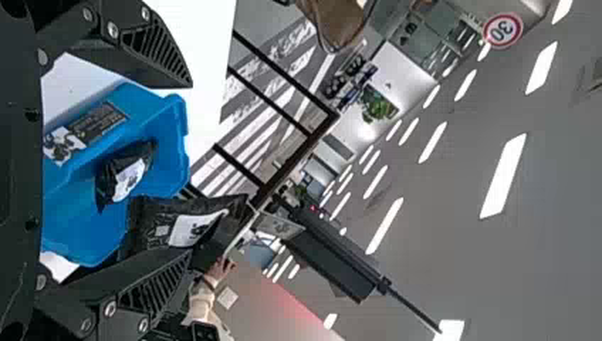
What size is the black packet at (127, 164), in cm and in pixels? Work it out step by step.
True size ≈ 12.3 cm
Endpoints: (96, 201), (148, 141)
Size in the image = √((148 - 96)² + (201 - 141)²) = 79 px
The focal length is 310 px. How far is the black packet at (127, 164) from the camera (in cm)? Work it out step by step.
Depth = focal length · true size / size in the image = 310 · 12.3 / 79 = 48.3 cm
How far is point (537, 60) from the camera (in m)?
4.826
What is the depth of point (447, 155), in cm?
528.8
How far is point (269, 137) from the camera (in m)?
5.912
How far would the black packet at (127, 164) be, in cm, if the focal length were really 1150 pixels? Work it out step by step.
Depth = focal length · true size / size in the image = 1150 · 12.3 / 79 = 179.1 cm
